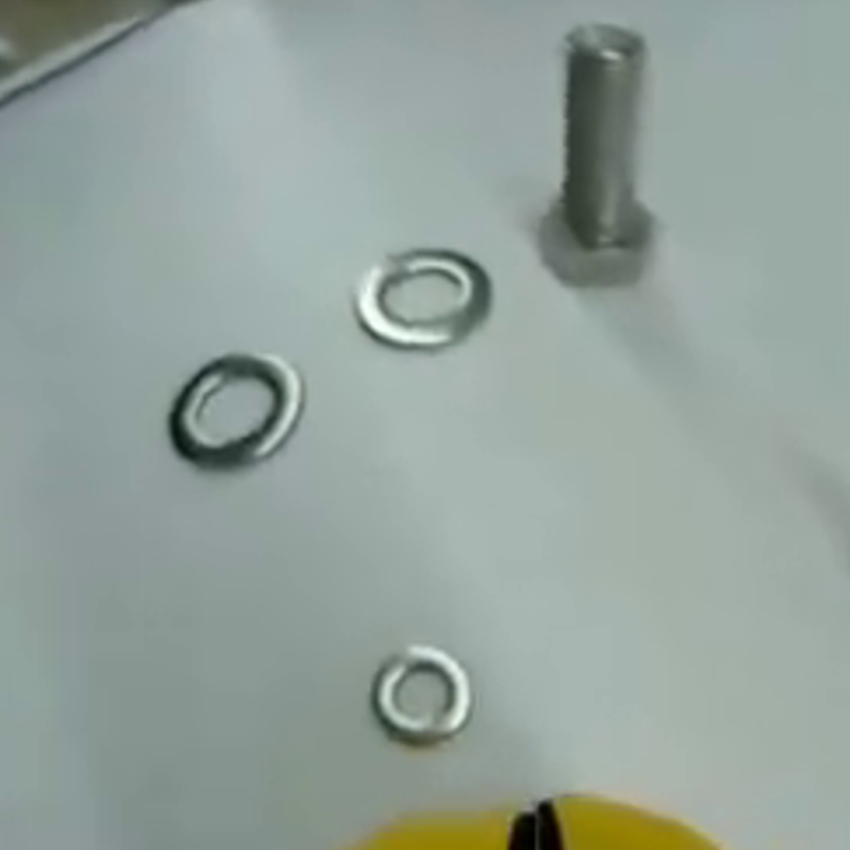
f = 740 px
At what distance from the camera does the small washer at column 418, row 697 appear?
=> 13.9 centimetres
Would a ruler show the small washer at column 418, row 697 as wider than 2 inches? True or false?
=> False
